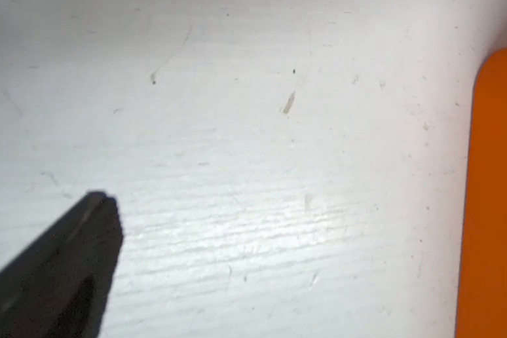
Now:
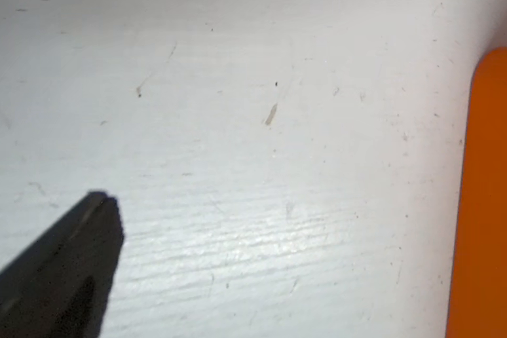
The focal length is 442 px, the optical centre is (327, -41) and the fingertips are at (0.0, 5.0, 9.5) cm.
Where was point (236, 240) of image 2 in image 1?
[254, 232]
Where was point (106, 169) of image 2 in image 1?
[121, 158]
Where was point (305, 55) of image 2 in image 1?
[323, 41]
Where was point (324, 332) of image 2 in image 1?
[344, 326]
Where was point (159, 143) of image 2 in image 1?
[175, 132]
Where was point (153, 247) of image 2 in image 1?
[169, 239]
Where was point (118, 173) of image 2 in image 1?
[133, 163]
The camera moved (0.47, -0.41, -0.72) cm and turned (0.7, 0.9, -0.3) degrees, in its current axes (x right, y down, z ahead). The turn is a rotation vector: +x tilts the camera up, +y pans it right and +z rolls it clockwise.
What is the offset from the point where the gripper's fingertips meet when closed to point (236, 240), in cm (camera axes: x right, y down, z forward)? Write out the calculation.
In image 1: (254, 232)
Lens distortion: small
With the camera's turn undone = (254, 232) rotated by (-0.7, -0.9, 0.3) degrees = (245, 240)
Shift in x = 245 - 236 = 9 px, too small to triangulate
Depth by eye: about 16.9 cm
Right of the camera: about -3.5 cm
Down from the camera: about 10.1 cm
Offset = (right, down, depth) - fingertips = (-3.5, 10.1, 16.9) - (0.0, 5.0, 9.5) = (-3.5, 5.1, 7.4) cm
Is that point where the fingertips would close? no
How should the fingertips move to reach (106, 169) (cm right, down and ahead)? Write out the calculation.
In image 1: (121, 158)
Lens distortion: small
With the camera's turn undone = (121, 158) rotated by (-0.7, -0.9, 0.3) degrees = (110, 165)
Shift in x = 110 - 106 = 4 px, too small to triangulate
Depth by eye: about 14.8 cm
Right of the camera: about -7.4 cm
Down from the camera: about 6.6 cm
Offset = (right, down, depth) - fingertips = (-7.4, 6.6, 14.8) - (0.0, 5.0, 9.5) = (-7.4, 1.6, 5.3) cm
Is that point where the fingertips would close? no
